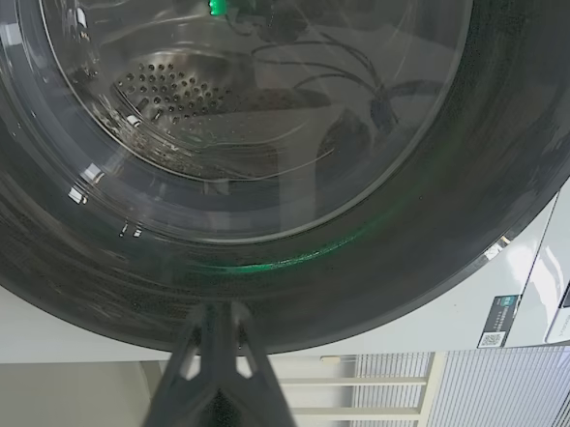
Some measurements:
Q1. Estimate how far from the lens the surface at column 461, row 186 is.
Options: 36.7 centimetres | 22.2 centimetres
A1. 36.7 centimetres

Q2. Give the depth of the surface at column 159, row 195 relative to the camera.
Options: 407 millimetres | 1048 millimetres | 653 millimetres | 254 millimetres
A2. 407 millimetres

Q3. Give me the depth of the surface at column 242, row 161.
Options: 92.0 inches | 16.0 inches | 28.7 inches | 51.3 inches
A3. 16.0 inches

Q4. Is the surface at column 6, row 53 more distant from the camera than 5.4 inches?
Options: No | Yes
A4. Yes

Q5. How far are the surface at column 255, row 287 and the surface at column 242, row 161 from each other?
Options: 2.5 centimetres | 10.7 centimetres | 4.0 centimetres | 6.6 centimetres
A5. 10.7 centimetres

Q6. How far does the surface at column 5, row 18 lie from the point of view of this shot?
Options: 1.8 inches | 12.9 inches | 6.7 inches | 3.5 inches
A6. 12.9 inches

